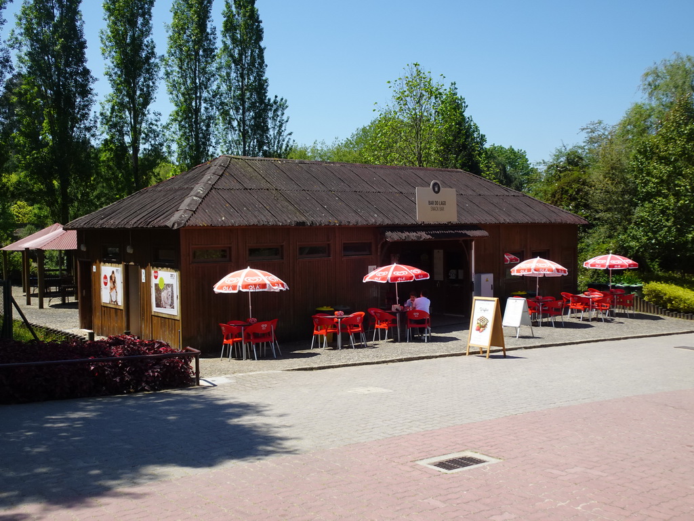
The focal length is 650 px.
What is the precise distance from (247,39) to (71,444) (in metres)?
35.9

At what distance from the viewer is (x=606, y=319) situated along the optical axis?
23.7m

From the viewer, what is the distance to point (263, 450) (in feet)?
25.7

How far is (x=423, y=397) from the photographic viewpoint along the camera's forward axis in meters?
11.0

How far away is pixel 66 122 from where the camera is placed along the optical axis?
1241 inches

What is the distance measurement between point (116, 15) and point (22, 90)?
592 centimetres

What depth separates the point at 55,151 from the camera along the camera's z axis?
3162 centimetres

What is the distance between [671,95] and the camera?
40.8 m

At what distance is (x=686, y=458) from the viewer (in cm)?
761

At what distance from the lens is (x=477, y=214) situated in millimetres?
23328

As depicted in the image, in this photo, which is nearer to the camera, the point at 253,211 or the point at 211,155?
the point at 253,211

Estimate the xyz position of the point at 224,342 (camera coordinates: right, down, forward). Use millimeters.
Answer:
(-2994, 2015, 15953)

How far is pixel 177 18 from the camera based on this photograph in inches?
1455

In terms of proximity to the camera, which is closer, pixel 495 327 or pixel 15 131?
pixel 495 327

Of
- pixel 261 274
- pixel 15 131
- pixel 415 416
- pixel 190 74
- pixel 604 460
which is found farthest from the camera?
pixel 190 74

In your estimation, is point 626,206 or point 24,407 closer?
point 24,407

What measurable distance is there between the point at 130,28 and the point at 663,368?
29.2 meters

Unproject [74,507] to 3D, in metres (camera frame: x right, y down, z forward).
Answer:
(-2.44, 2.21, 5.85)

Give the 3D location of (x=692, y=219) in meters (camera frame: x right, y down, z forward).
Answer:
(14.85, -1.76, 27.97)

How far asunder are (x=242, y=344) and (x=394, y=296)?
7.47m

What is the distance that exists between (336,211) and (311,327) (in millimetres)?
3553

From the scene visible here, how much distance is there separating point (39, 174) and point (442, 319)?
2135 cm

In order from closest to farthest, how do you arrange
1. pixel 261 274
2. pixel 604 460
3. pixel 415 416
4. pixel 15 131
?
pixel 604 460
pixel 415 416
pixel 261 274
pixel 15 131
